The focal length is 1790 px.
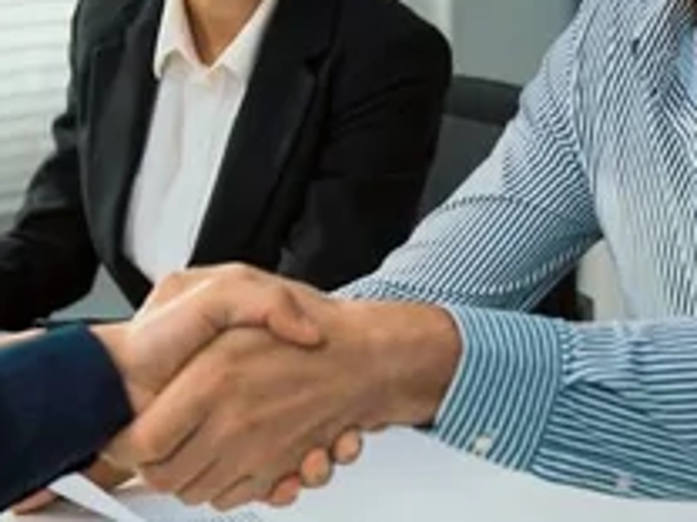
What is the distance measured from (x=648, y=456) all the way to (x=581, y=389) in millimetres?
60

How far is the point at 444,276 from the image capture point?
1.57 meters

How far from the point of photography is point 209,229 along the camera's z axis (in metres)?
2.08

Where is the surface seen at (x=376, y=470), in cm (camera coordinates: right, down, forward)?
(2, 15, 133)

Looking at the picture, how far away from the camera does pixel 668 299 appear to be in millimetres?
1506

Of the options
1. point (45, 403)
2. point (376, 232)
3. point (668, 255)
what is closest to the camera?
point (45, 403)

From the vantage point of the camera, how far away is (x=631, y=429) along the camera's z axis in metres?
1.16

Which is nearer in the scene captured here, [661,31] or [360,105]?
[661,31]

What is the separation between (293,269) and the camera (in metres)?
2.03

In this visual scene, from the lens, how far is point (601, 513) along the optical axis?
4.04 ft

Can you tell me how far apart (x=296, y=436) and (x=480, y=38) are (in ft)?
9.50

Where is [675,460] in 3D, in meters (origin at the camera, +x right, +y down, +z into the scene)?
(0.21, 0.13, 1.17)

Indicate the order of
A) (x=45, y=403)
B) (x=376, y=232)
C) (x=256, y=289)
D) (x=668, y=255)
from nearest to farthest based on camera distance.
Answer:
(x=45, y=403) < (x=256, y=289) < (x=668, y=255) < (x=376, y=232)

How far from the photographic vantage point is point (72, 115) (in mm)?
2241

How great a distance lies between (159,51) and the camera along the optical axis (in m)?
2.18

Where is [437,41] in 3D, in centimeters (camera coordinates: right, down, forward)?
(11, -26, 212)

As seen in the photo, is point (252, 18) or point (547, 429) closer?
point (547, 429)

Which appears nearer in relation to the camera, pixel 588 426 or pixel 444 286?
pixel 588 426

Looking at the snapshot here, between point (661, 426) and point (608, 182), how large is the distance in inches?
17.0

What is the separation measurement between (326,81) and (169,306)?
93 cm

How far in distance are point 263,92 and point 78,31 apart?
30cm

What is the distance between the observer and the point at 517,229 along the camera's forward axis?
1597 millimetres

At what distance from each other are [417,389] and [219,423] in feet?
0.45
